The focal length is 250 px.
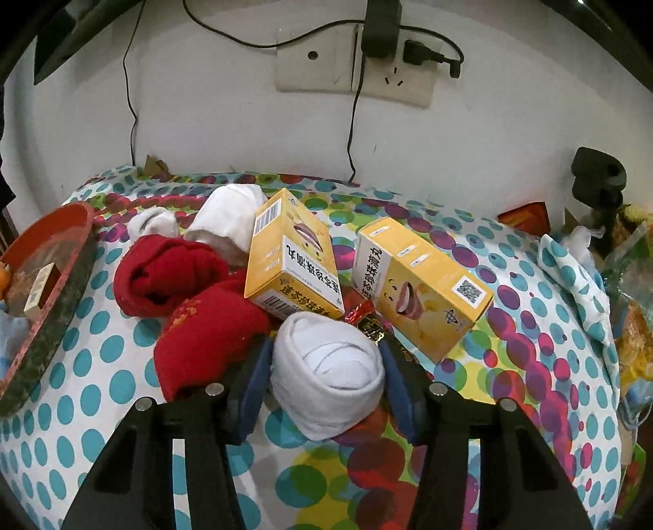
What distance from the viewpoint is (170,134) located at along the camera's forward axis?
18.7cm

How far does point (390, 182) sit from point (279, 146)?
10.7 centimetres

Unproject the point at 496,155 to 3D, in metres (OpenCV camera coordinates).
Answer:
(0.156, -0.117, 0.172)

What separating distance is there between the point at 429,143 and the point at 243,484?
0.260 m

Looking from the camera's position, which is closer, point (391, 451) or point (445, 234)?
point (391, 451)

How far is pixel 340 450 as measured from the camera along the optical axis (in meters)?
0.088

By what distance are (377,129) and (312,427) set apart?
8.35 inches

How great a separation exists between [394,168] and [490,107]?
0.367 ft

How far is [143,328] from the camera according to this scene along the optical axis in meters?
0.115

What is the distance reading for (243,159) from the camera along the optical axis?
21.1 cm

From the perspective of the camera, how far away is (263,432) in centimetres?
9.0

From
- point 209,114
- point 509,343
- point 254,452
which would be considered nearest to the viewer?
point 254,452

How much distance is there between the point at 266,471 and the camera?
0.078 m

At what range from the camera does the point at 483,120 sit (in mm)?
152

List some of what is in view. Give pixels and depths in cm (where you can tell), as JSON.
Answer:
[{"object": "red sock", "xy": [203, 347]}, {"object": "rolled white sock", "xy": [326, 369]}, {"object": "polka-dot cloth", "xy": [509, 367], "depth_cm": 11.7}]

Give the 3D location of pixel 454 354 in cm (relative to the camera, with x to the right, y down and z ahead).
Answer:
(7.0, 4.1, 12.3)

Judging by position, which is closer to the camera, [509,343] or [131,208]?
[509,343]

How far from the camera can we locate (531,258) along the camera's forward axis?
19.7 cm
